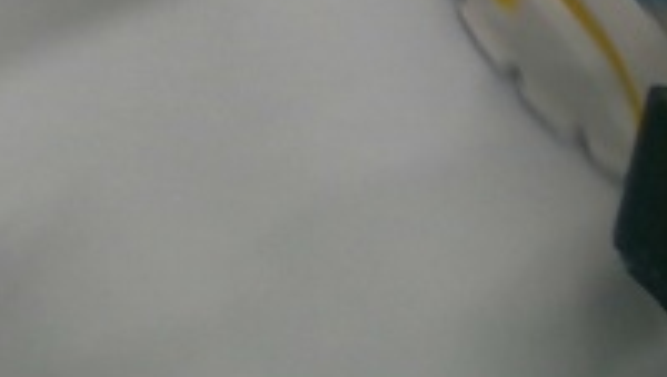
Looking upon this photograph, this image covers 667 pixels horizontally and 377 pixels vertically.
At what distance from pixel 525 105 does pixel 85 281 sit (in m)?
0.081

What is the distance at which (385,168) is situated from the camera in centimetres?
12.5

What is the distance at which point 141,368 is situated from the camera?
4.39 inches

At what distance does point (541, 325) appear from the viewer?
123 millimetres

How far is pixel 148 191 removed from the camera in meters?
0.118

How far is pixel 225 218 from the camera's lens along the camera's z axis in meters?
0.119

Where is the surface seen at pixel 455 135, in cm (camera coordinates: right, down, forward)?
(2.0, -0.9, 12.9)

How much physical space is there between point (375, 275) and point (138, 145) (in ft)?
0.146

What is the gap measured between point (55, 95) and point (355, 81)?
5.3 cm

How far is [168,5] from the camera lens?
128mm

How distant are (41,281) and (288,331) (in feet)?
0.131

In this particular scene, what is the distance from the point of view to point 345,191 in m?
0.123

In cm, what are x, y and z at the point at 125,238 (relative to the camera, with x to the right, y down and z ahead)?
(-3.4, 0.8, 11.6)

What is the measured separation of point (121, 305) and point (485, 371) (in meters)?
0.057

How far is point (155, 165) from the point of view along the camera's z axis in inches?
4.70

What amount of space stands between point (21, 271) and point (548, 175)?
89 millimetres

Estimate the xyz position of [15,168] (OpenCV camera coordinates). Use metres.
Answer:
(-0.053, -0.003, 0.116)

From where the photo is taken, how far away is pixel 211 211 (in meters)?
0.119
